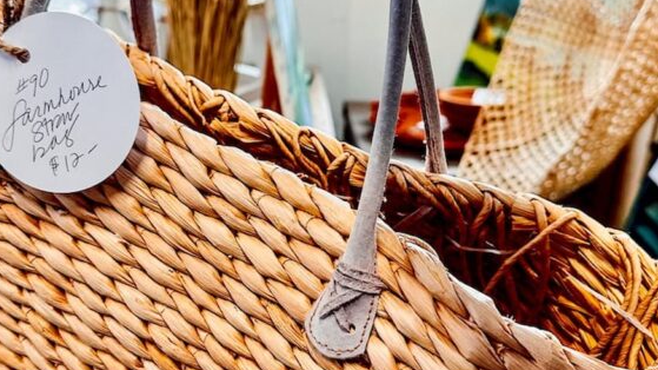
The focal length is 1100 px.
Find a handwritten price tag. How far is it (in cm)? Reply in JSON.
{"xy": [58, 104], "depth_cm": 50.5}
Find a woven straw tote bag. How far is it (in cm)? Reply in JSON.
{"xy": [251, 365], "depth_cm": 47.3}
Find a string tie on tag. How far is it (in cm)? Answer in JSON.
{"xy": [7, 19], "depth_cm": 53.6}
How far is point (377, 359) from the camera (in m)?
0.430
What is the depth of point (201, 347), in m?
0.489
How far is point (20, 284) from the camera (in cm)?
54.3
